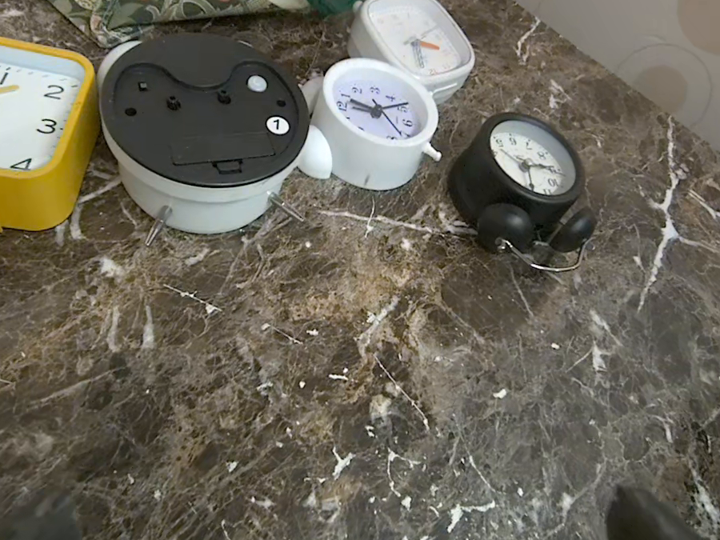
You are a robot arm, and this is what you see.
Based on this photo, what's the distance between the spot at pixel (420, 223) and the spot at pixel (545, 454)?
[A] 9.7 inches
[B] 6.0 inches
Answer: B
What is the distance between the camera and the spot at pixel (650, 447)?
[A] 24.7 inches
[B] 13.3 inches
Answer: B
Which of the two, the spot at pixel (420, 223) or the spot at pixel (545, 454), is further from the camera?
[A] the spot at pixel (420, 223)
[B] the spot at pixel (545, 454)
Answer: A
